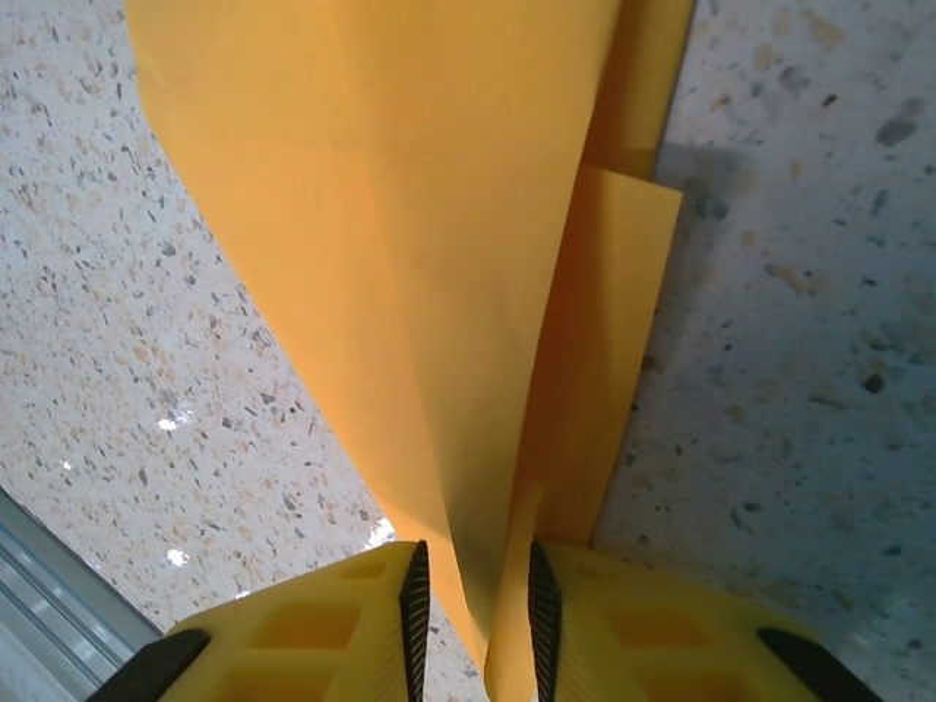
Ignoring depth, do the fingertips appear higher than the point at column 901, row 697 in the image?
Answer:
Yes.
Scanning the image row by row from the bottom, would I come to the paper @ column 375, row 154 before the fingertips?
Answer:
No.
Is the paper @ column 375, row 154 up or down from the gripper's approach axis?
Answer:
The gripper should go up.
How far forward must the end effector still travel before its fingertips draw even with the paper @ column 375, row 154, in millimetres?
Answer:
It's 23 mm.
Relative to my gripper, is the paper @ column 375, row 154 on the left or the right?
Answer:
The paper @ column 375, row 154? left.
